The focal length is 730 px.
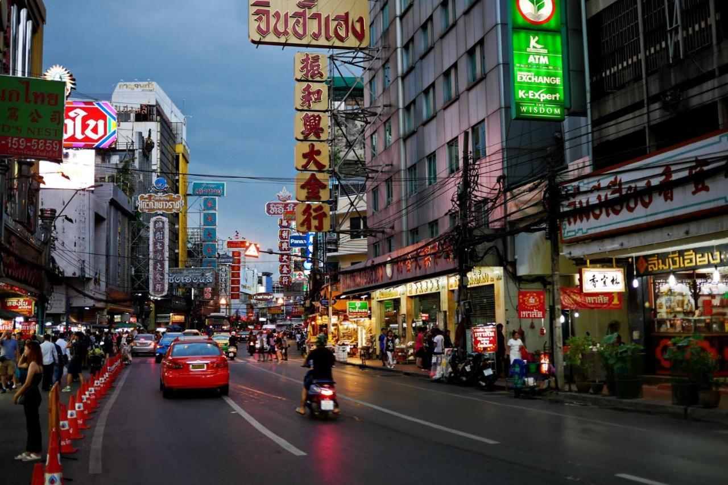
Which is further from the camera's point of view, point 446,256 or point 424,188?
point 424,188

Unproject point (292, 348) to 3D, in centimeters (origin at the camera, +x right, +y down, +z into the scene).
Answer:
(-769, 1146, 7862)

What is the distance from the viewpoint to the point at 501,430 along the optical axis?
1320cm

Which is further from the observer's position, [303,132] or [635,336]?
[303,132]

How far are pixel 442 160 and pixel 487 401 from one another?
59.9 feet

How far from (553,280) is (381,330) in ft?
75.3

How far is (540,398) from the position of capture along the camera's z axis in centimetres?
1977

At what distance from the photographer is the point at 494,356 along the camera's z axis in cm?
2608

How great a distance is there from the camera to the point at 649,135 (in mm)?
21344

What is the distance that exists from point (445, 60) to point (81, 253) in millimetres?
40169

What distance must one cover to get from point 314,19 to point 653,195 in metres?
28.6

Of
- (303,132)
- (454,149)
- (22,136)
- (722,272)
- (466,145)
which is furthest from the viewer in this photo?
(303,132)

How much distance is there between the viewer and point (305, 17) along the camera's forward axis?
42.2m

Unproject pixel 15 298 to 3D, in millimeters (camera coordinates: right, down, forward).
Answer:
(-17313, 2798, 36250)

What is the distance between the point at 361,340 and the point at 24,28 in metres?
26.4

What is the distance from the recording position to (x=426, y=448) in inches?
440

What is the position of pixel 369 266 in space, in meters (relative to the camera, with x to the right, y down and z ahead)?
(0.34, 1.39, 41.34)

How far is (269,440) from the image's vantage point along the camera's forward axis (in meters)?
12.1

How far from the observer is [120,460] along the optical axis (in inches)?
420

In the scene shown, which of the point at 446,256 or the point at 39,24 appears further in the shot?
the point at 39,24

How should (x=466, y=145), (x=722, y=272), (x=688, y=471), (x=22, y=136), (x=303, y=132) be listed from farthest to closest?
(x=303, y=132)
(x=466, y=145)
(x=722, y=272)
(x=22, y=136)
(x=688, y=471)

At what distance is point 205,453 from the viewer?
1105 centimetres

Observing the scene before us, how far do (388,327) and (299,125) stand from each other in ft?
42.0
